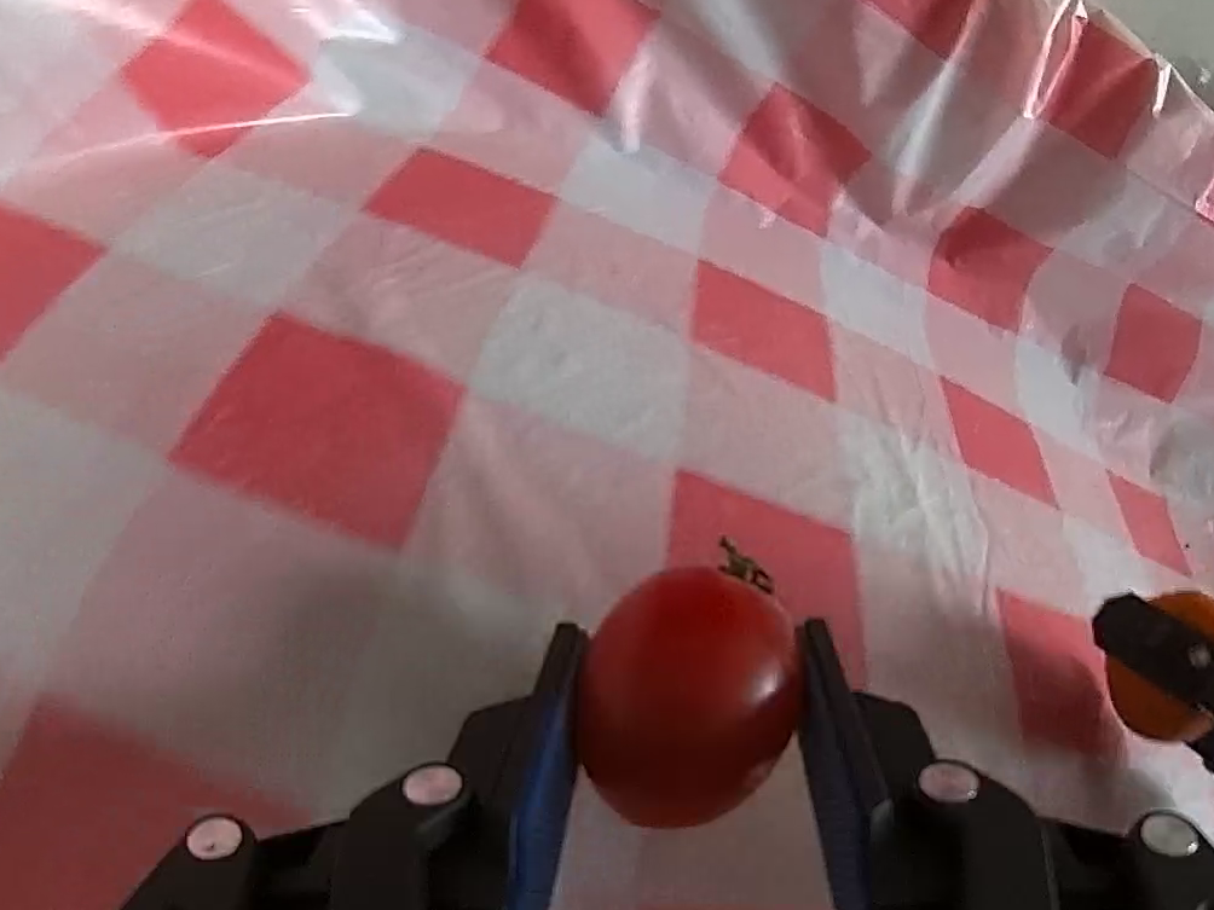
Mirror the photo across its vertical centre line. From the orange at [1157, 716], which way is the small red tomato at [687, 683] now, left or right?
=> Right
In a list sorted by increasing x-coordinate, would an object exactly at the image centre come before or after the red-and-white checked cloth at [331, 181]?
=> After
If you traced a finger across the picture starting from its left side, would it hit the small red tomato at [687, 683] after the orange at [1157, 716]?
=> No
